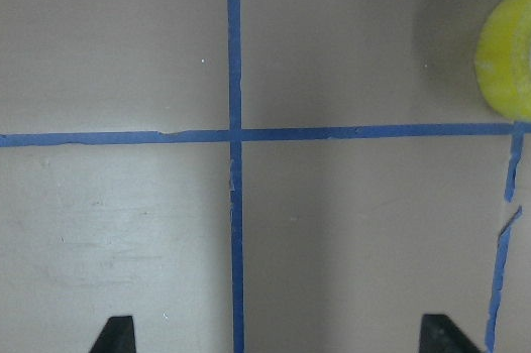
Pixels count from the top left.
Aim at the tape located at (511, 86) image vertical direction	Up.
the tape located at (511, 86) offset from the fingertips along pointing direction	212 mm.
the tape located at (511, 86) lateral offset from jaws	Right by 180 mm.
